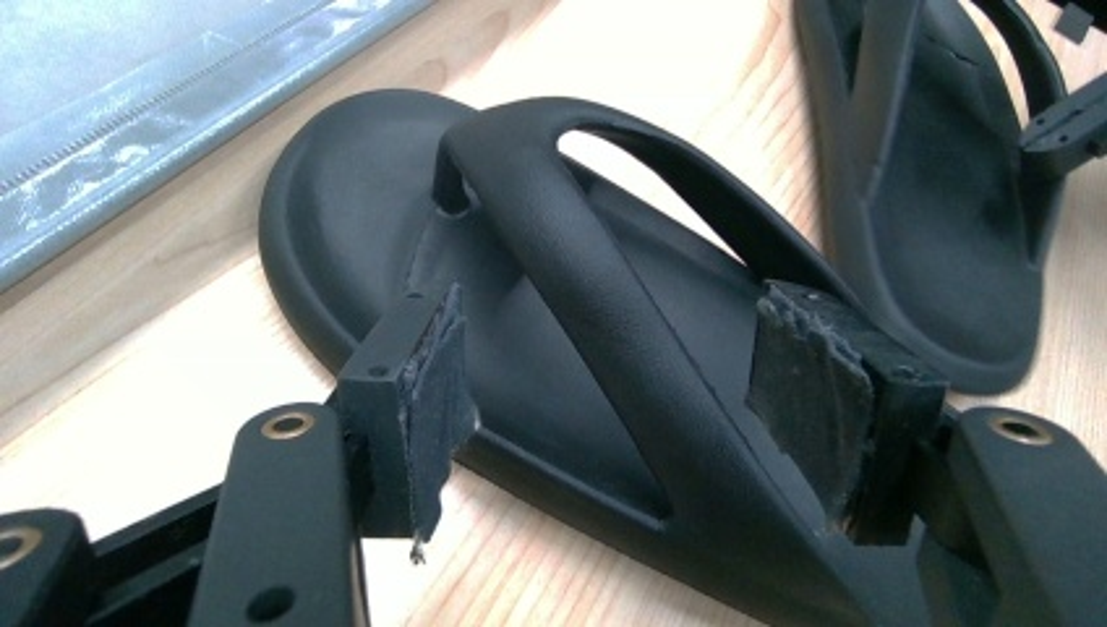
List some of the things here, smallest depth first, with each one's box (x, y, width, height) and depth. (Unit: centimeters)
- black flip-flop: [261, 91, 663, 533], 14.6 cm
- black flip-flop: [796, 0, 269, 392], 25.5 cm

